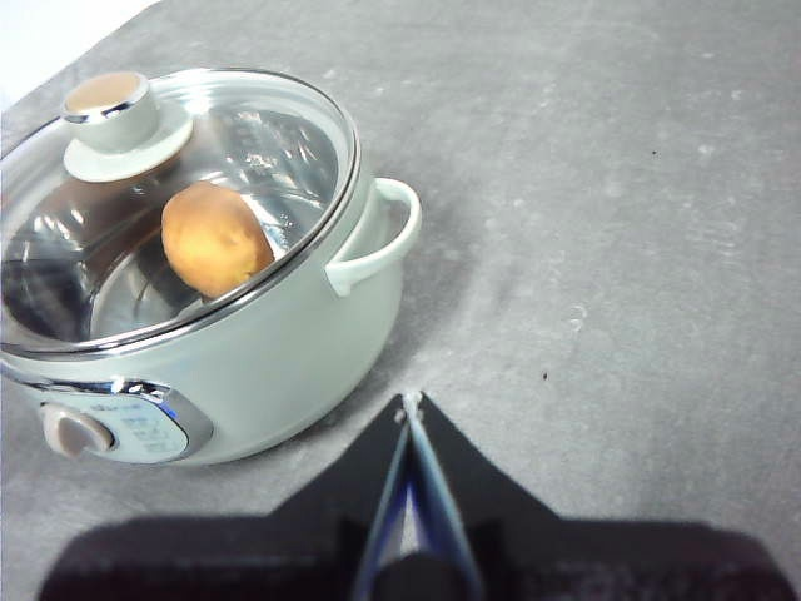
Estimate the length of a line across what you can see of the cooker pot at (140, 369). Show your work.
Actual size ≈ 26.0 cm
Opposite edges: (210, 69), (210, 462)
Size in the image = 462 - 69 = 393 px
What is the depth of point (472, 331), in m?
0.394
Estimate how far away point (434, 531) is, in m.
0.095
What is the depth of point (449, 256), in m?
0.444
